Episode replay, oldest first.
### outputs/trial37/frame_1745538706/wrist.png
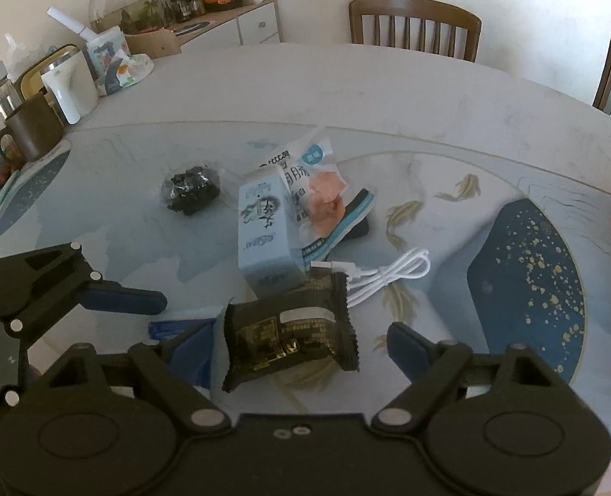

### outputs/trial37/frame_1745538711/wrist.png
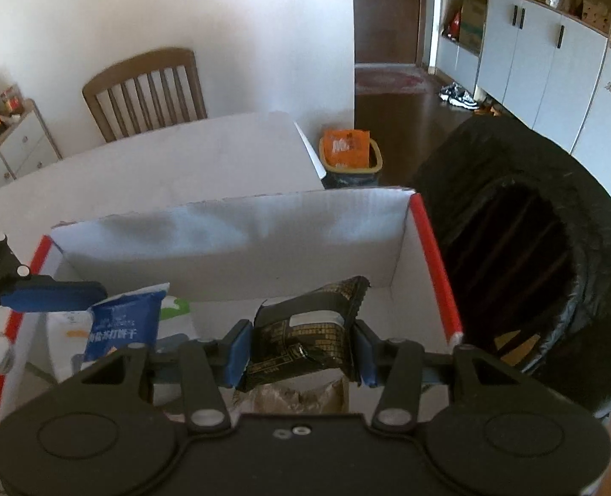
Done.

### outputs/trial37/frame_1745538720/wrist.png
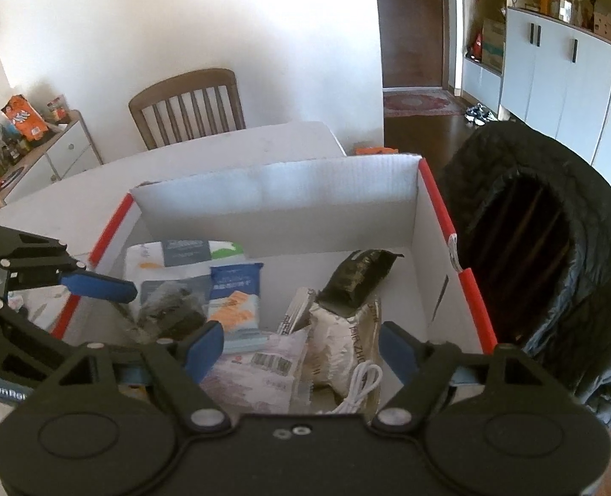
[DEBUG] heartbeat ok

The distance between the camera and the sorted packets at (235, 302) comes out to 0.23 metres.
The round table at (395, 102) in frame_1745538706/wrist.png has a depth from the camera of 0.33 metres.
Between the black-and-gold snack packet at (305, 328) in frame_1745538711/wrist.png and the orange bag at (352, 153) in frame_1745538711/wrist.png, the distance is 1.07 metres.
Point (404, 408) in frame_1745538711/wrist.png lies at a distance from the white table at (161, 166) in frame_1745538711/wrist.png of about 0.45 metres.
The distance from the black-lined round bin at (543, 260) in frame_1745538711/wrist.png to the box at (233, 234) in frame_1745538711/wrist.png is 0.36 metres.
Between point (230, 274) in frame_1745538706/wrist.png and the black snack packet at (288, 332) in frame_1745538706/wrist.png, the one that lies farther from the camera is point (230, 274) in frame_1745538706/wrist.png.
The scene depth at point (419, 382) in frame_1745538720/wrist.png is 0.07 metres.
